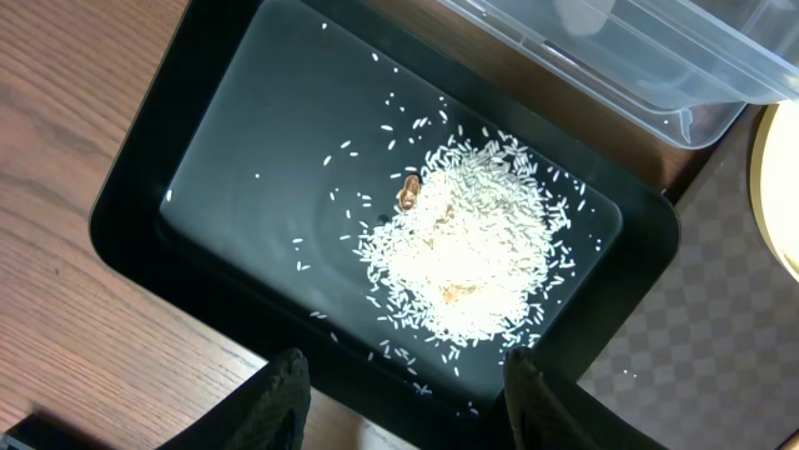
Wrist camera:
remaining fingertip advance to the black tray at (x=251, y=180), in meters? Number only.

0.163

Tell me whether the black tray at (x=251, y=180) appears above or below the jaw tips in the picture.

above

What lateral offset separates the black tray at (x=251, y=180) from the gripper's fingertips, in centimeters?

9.2 to the left

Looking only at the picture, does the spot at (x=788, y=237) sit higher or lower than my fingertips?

higher

